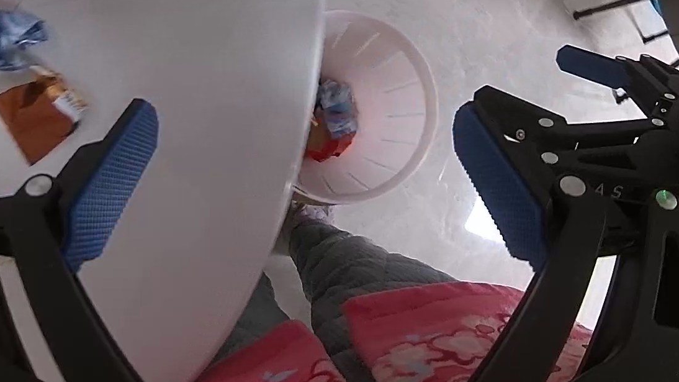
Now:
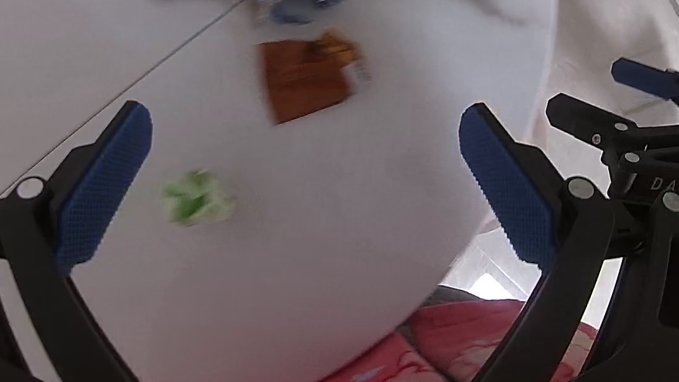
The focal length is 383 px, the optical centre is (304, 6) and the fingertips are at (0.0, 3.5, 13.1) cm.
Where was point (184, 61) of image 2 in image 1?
out of view
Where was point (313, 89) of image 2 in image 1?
[43, 127]
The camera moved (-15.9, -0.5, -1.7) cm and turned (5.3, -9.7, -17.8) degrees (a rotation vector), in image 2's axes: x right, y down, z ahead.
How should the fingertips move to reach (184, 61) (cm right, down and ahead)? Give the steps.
In image 1: out of view, so can't triangulate
Depth by eye ≈ 23.8 cm
Right of the camera ≈ -7.8 cm
Down from the camera ≈ 3.6 cm
From the fingertips = (right, down, depth) − fingertips = (-7.8, 3.6, 23.8) − (0.0, 3.5, 13.1) = (-7.8, 0.1, 10.7) cm
Between the fingers? no
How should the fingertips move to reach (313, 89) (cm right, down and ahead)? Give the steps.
In image 1: (43, 127)
Lens distortion: too large to triangulate
Depth by eye ≈ 23.3 cm
Right of the camera = (x − centre x) × depth ÷ focal length = (313 − 304) × 23.3 ÷ 383 = 0.5 cm
Down from the camera = (y − centre y) × depth ÷ focal length = (89 − 6) × 23.3 ÷ 383 = 5.0 cm
From the fingertips = (right, down, depth) − fingertips = (0.5, 5.0, 23.3) − (0.0, 3.5, 13.1) = (0.5, 1.5, 10.2) cm
Between the fingers? no
